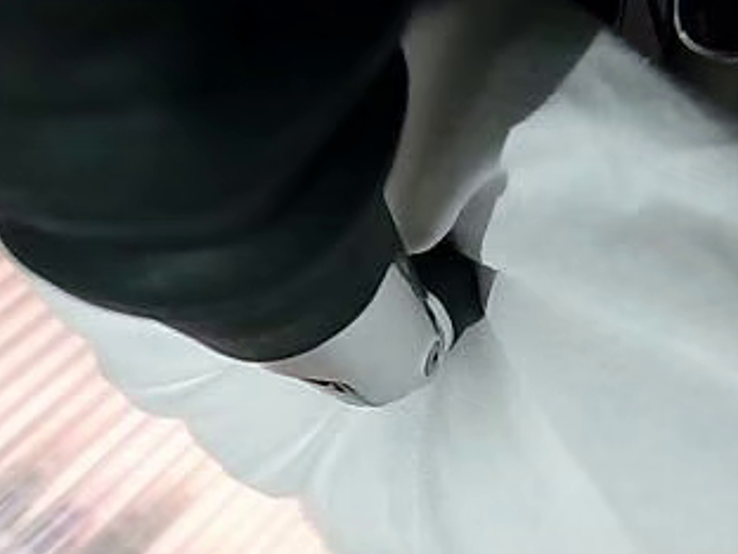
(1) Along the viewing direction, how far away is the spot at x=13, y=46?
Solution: 6.5cm
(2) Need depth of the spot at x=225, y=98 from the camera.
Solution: 7.3cm
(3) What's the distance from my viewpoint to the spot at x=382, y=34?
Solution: 8.0cm
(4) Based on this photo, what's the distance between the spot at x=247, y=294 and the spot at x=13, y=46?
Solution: 3.3cm
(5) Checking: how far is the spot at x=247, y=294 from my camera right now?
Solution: 8.9cm
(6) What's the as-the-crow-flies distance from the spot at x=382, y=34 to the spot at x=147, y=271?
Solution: 3.6cm
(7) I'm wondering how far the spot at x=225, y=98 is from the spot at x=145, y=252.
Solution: 2.2cm
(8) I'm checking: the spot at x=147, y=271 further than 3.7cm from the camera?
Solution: yes
